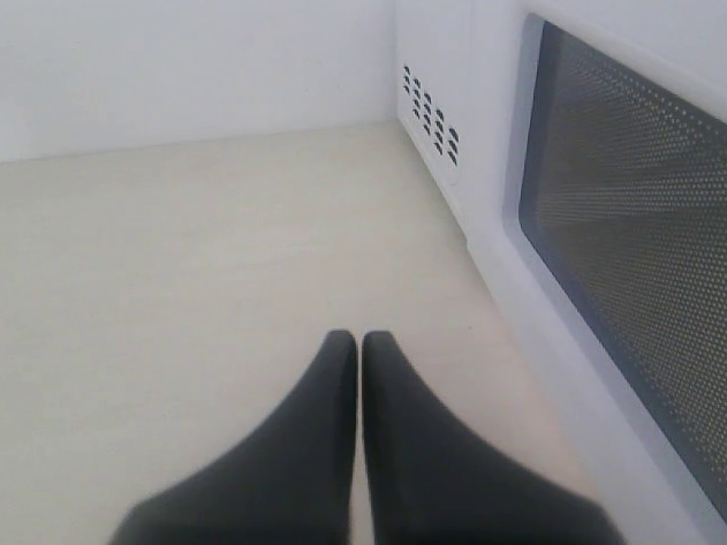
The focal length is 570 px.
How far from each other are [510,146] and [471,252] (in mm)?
106

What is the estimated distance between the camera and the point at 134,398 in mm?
352

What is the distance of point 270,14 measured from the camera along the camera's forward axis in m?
0.564

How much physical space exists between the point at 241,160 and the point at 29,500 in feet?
1.283

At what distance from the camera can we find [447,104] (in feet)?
1.447

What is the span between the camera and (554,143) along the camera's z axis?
32.3 centimetres

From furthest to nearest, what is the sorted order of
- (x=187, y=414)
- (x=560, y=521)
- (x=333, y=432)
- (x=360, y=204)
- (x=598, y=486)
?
(x=360, y=204) → (x=187, y=414) → (x=598, y=486) → (x=333, y=432) → (x=560, y=521)

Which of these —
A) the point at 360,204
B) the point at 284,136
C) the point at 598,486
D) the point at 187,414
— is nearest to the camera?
the point at 598,486

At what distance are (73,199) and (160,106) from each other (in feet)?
0.446

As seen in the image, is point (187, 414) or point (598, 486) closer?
point (598, 486)

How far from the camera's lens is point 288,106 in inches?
24.73

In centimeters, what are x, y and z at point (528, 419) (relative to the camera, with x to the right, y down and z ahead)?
(9.2, 8.2, 32.4)

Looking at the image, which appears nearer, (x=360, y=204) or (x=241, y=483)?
(x=241, y=483)

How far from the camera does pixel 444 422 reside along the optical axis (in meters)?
0.079

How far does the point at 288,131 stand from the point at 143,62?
166 millimetres

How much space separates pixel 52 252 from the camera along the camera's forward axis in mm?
484

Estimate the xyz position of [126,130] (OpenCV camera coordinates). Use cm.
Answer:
(-26.0, -15.6, 61.9)

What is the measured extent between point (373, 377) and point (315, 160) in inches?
20.75

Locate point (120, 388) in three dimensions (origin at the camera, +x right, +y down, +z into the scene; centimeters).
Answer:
(-15.1, 7.2, 35.9)

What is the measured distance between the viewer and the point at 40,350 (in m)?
0.389

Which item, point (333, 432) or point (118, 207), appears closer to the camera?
point (333, 432)

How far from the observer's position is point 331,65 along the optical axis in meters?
0.605

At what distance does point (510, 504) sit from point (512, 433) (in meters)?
0.278
